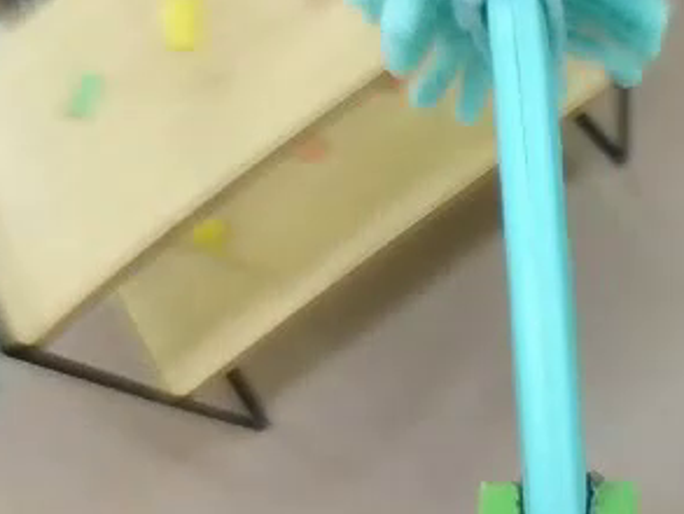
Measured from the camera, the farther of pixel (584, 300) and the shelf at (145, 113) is pixel (584, 300).
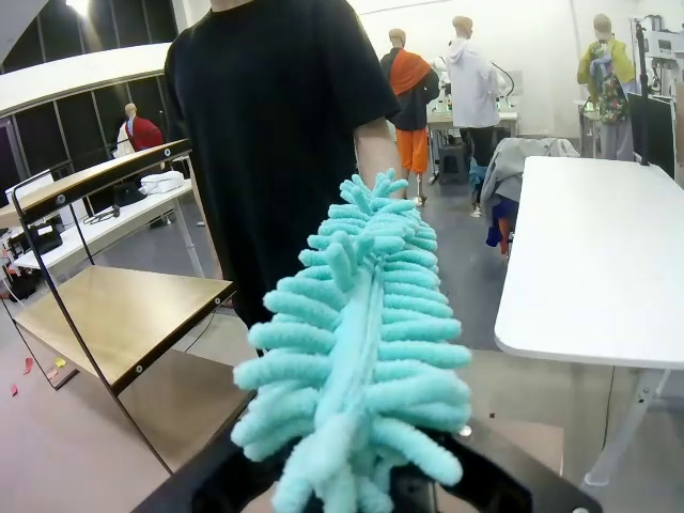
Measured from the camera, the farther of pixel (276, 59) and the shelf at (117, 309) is pixel (276, 59).
